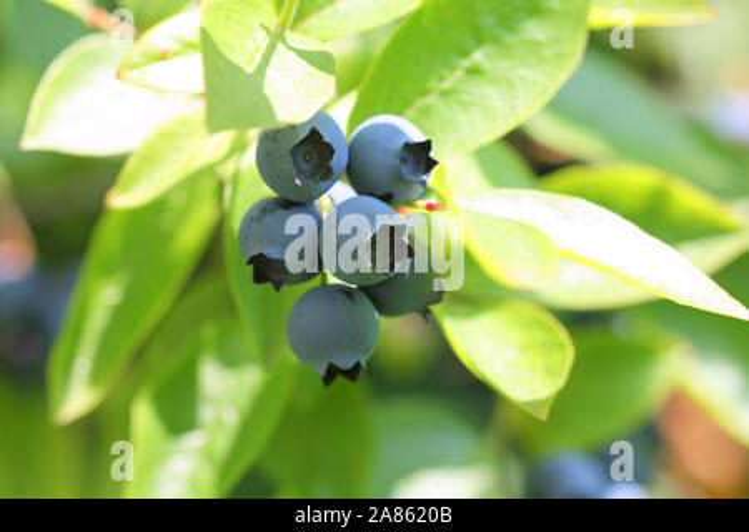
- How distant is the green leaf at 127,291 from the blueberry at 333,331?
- 6.4 cm.
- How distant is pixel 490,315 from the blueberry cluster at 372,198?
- 3.8 cm.
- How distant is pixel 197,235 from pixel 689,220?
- 9.3 cm.
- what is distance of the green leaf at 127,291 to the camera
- 22.8 cm.
